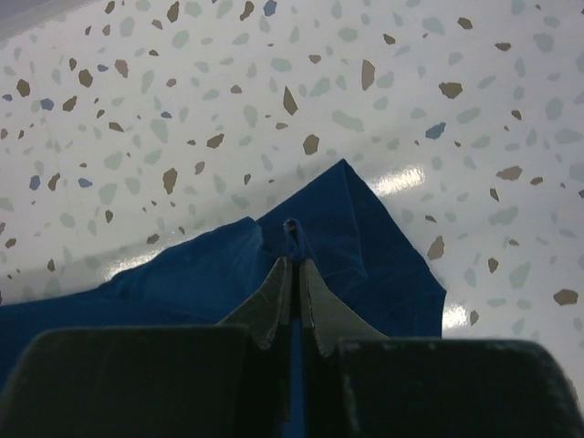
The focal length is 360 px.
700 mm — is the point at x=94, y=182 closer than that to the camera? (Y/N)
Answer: Y
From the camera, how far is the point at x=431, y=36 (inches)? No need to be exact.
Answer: 12 in
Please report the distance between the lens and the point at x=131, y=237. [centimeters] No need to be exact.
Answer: 35 cm
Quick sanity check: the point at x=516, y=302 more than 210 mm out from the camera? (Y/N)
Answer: Y
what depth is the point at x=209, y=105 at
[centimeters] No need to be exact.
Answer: 34 cm
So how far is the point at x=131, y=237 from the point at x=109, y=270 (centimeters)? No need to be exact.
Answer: 4 cm
